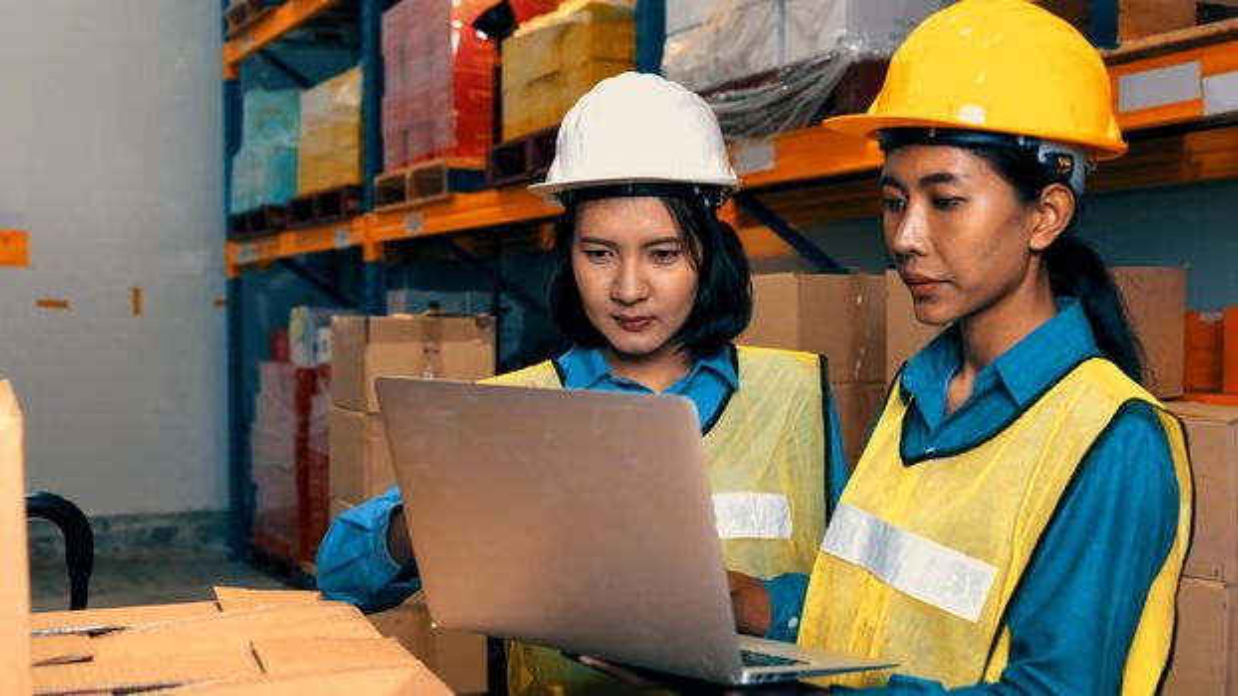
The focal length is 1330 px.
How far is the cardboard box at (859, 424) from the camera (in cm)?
314.6
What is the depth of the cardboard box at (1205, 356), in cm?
293.0
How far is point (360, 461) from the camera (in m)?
4.914
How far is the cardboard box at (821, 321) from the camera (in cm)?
311.5
